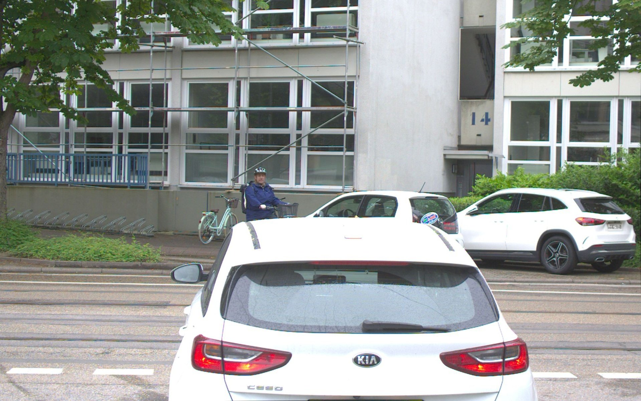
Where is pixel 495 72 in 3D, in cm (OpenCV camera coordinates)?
(610, -425, 3932)

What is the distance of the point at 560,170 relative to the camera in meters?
34.3

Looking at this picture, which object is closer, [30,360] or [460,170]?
[30,360]

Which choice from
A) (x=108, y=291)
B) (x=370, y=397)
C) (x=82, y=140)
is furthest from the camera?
(x=82, y=140)

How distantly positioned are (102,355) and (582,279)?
11719mm

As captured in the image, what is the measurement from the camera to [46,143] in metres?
34.2

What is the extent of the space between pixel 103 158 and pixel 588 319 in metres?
19.3

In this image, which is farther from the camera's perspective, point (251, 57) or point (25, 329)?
point (251, 57)

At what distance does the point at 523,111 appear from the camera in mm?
36013

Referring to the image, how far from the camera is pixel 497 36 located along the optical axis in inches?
1686

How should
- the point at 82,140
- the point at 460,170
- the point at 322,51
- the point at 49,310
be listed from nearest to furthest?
the point at 49,310
the point at 322,51
the point at 82,140
the point at 460,170

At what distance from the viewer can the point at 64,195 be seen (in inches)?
1220

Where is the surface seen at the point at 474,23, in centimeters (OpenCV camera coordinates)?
(493, -540, 3608)

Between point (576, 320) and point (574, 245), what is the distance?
24.8ft

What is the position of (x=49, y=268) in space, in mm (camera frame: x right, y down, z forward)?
(-4527, 1196, 19263)

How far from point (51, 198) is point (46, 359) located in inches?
855

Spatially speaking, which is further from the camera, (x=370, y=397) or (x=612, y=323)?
(x=612, y=323)

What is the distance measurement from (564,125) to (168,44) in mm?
11976

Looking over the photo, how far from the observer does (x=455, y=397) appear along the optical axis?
4940 millimetres

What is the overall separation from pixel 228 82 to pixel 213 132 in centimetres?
145

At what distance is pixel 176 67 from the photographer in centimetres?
3140

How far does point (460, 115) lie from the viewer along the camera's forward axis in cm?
3552

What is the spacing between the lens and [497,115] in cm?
3592
